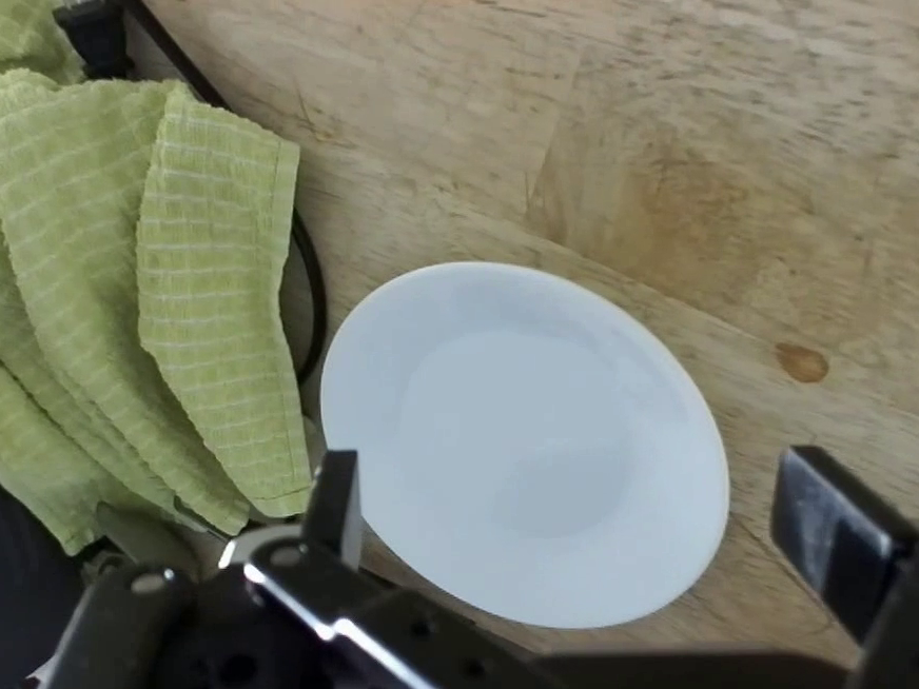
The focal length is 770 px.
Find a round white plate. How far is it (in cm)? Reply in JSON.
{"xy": [523, 421], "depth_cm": 31.6}
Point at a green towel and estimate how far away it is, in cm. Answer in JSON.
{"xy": [217, 307], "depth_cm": 32.9}
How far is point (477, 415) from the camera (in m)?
0.33
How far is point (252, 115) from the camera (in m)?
0.32
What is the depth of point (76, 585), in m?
0.48
